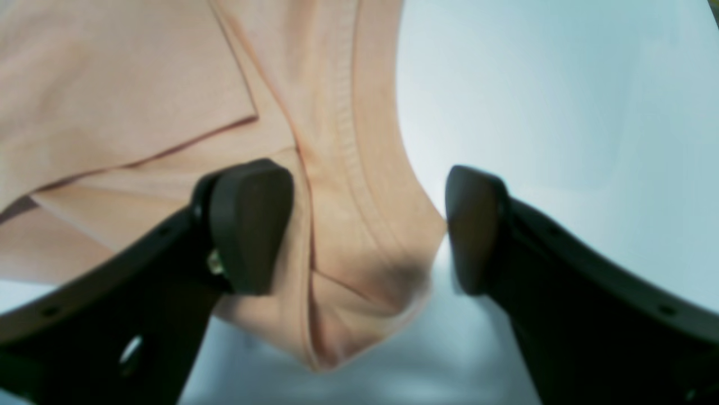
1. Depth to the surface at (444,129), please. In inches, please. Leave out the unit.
6.2
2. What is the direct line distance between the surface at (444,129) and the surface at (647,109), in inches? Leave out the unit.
4.1
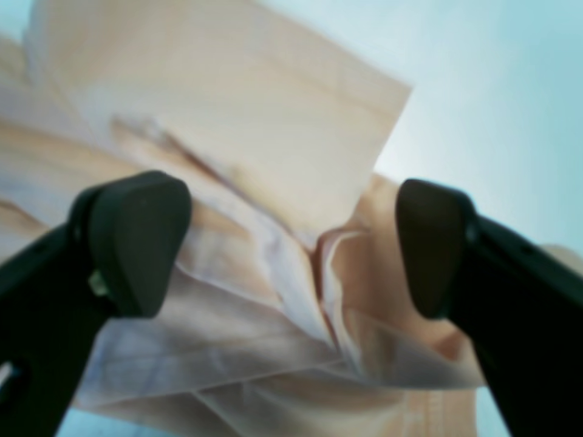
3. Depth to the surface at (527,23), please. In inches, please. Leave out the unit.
7.3
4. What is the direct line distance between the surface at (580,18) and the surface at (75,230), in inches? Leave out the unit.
10.4
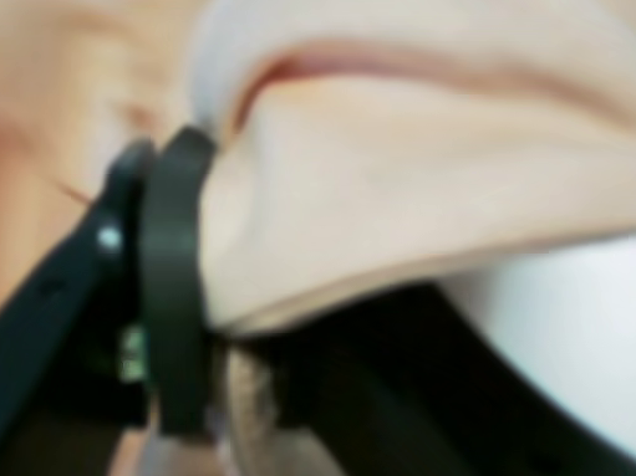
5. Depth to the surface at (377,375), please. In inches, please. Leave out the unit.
3.0
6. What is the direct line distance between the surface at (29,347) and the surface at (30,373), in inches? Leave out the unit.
0.2
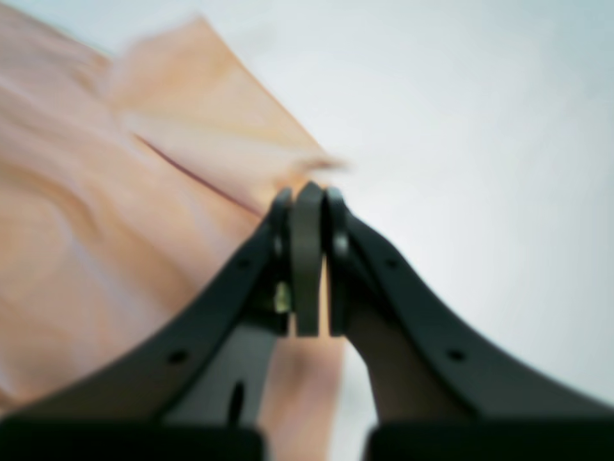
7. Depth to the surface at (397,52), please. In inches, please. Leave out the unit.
10.8
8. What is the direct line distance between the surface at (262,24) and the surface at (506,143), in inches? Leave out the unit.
8.3
